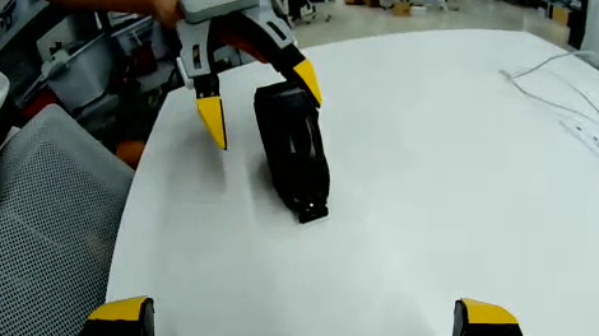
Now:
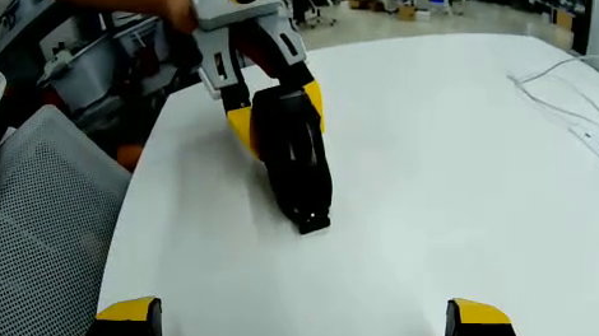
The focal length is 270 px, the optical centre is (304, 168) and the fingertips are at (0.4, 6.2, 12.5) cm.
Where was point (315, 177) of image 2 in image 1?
[313, 168]
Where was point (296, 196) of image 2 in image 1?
[295, 186]
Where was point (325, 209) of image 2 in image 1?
[323, 199]
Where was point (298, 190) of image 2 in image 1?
[298, 179]
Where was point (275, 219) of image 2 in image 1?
[275, 209]
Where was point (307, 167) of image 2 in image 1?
[306, 158]
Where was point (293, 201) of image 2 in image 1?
[293, 191]
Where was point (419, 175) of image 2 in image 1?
[414, 168]
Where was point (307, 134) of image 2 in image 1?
[306, 128]
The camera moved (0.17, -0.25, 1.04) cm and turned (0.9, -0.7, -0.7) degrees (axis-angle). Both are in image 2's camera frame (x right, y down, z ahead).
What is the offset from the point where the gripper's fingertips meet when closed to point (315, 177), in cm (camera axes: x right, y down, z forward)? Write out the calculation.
Match in image 1: (313, 168)
Lens distortion: small
Without the rotation = (313, 168) rotated by (-0.9, 0.7, 0.7) degrees = (316, 172)
Parallax in y = 172 - 177 = -5 px, too small to triangulate
Depth ~ 19.1 cm
Right of the camera = (x - centre x) * depth / focal length = (315 - 304) * 19.1 / 270 = 0.8 cm
Down from the camera = (y - centre y) * depth / focal length = (177 - 168) * 19.1 / 270 = 0.6 cm
Offset = (right, down, depth) - fingertips = (0.8, 0.6, 19.1) - (0.4, 6.2, 12.5) = (0.4, -5.6, 6.6) cm
Would closing now pinch that exact spot? no
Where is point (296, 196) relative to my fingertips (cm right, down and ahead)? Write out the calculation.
Match in image 1: (295, 186)
Lens distortion: small
Without the rotation = (295, 186) rotated by (-0.9, 0.7, 0.7) degrees = (298, 190)
Parallax in y = 190 - 196 = -6 px, too small to triangulate
Depth ~ 19.5 cm
Right of the camera = (x - centre x) * depth / focal length = (296 - 304) * 19.5 / 270 = -0.6 cm
Down from the camera = (y - centre y) * depth / focal length = (196 - 168) * 19.5 / 270 = 2.0 cm
Offset = (right, down, depth) - fingertips = (-0.6, 2.0, 19.5) - (0.4, 6.2, 12.5) = (-1.0, -4.2, 7.0) cm
Would closing now pinch that exact spot? no
